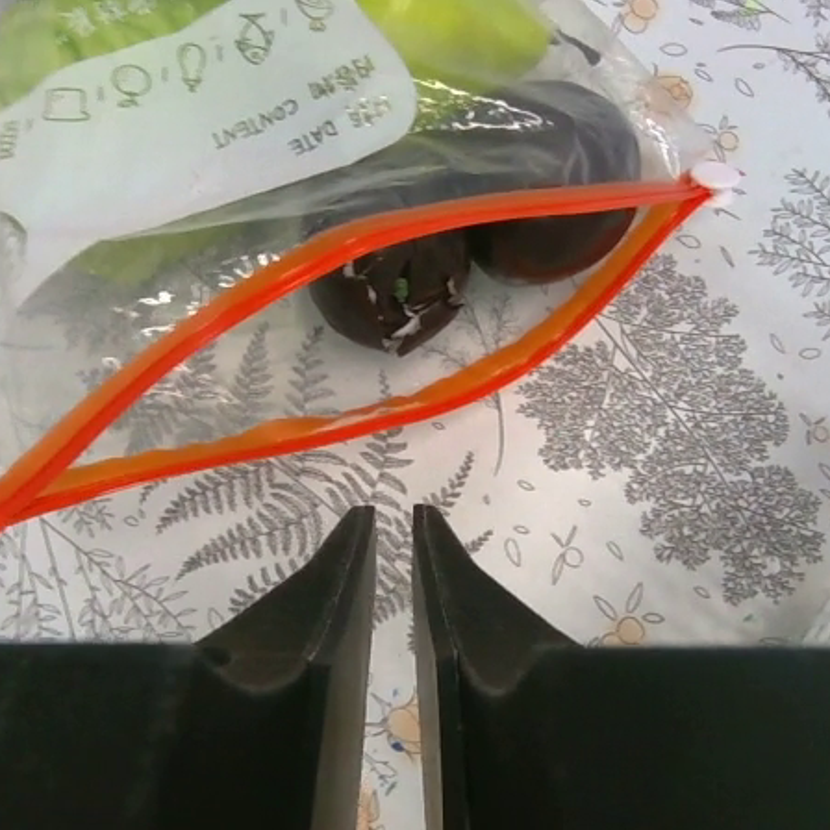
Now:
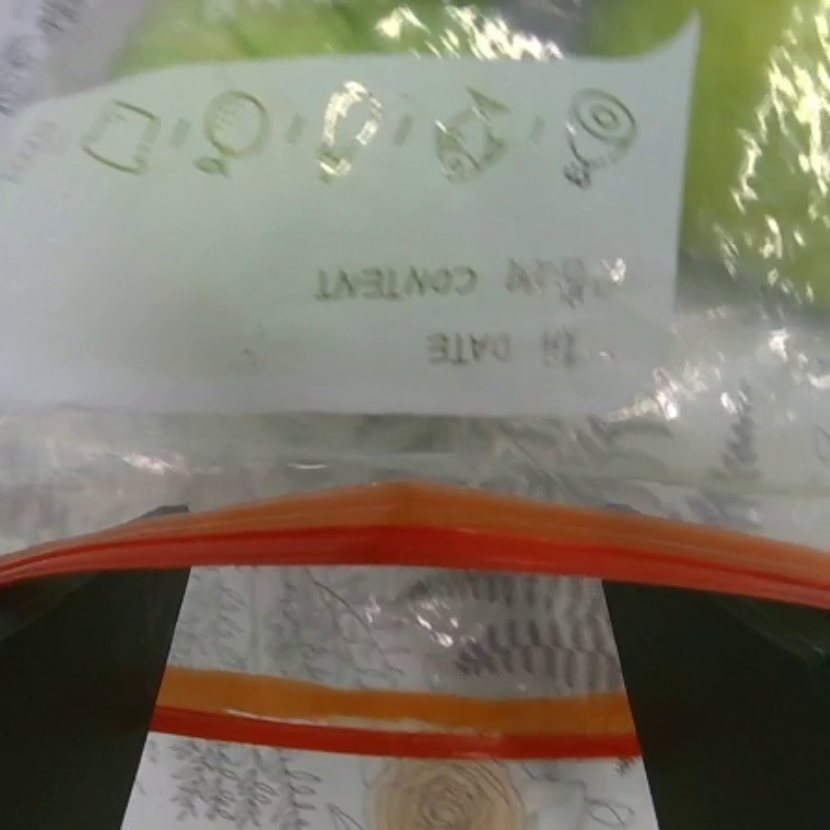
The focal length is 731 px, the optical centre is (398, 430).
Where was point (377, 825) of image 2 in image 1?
hidden
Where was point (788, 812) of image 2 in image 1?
on the gripper
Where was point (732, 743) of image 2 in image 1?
on the gripper
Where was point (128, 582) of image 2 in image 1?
on the gripper
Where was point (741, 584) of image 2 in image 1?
on the gripper
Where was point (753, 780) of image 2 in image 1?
on the gripper
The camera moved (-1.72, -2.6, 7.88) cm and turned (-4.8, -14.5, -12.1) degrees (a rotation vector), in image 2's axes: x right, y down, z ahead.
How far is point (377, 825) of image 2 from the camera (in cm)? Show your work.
Same point in image 1: hidden, so can't triangulate
Depth ≈ 18.6 cm
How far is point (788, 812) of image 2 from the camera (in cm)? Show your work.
Same point in image 1: it moves with the camera, so can't triangulate
Depth ≈ 7.7 cm
